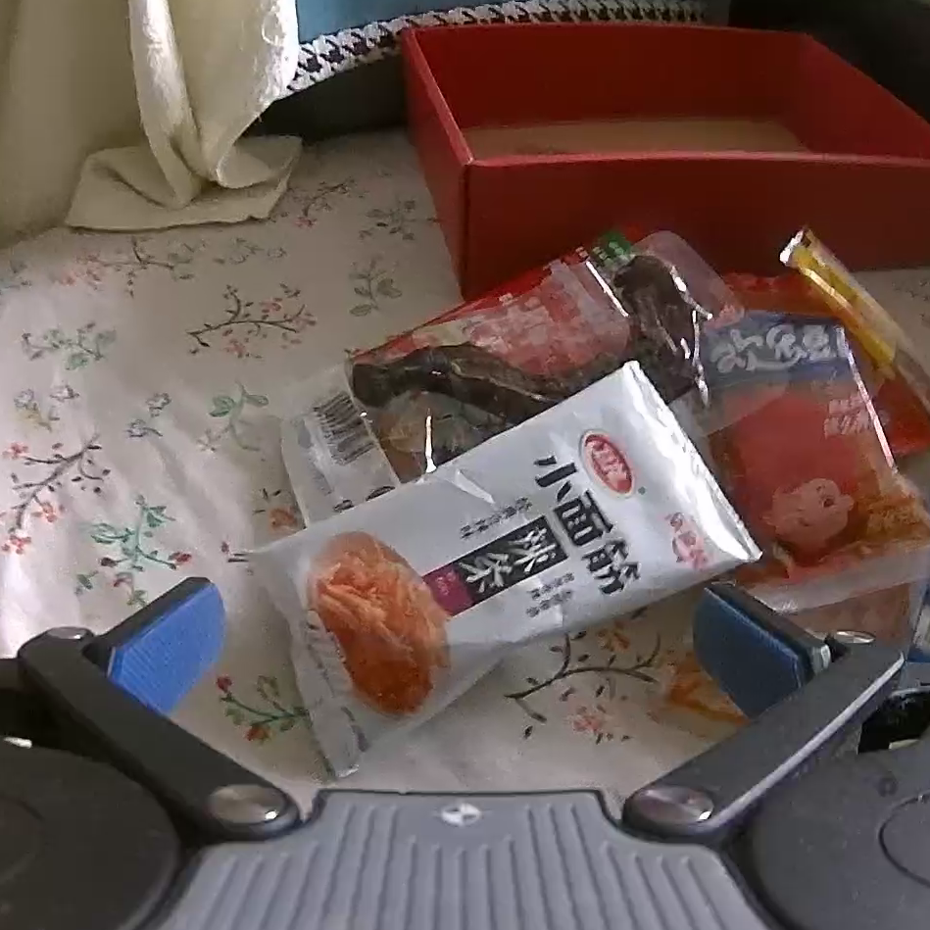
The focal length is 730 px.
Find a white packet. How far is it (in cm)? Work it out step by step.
Location: (586, 513)
Endpoints: (295, 665), (698, 453)
Apparent size = √((698 − 295)² + (665 − 453)²) = 455 px
Real size ≈ 14.0 cm
Distance from the camera = focal length × real size / apparent size = 730 × 14.0 / 455 = 22.5 cm
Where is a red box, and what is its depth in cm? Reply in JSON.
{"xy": [553, 137], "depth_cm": 42.8}
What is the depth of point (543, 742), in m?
0.19
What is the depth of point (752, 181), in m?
0.29
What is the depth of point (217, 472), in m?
0.25
